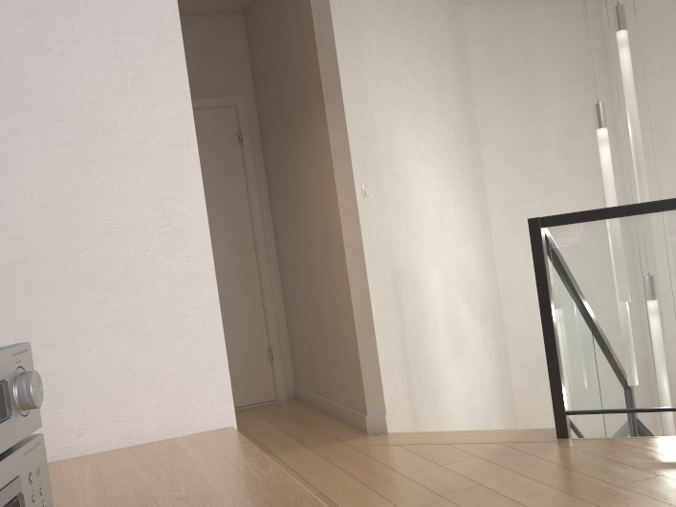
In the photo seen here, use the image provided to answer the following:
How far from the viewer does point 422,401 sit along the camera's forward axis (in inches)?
191

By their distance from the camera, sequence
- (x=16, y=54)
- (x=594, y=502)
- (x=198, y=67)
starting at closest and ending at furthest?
1. (x=16, y=54)
2. (x=594, y=502)
3. (x=198, y=67)

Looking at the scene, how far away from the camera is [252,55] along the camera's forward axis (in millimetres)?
5802

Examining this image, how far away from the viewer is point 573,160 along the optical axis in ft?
21.8

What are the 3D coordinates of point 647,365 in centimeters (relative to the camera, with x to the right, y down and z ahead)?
(133, 48, 363)

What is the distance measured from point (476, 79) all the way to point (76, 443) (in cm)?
571

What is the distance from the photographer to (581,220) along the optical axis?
12.1 feet

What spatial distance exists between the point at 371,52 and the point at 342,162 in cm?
78

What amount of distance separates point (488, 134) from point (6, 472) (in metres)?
6.01

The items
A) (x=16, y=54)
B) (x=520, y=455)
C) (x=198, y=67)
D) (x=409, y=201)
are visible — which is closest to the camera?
(x=16, y=54)

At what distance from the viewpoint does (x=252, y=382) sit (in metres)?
5.81

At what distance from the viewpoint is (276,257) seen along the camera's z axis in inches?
232

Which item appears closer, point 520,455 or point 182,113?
point 182,113

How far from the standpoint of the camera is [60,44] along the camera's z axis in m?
1.13

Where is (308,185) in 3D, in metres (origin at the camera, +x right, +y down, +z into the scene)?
(-0.17, -0.40, 4.94)

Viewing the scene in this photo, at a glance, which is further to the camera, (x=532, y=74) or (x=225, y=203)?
(x=532, y=74)

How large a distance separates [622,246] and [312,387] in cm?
246

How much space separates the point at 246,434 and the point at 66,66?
3974mm

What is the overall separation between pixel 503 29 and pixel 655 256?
3.40 metres

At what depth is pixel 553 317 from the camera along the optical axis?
12.4 feet

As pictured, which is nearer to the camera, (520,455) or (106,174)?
(106,174)

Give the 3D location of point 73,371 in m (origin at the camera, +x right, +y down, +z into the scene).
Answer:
(-0.35, 0.15, 1.11)

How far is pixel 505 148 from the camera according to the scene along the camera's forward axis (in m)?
6.47
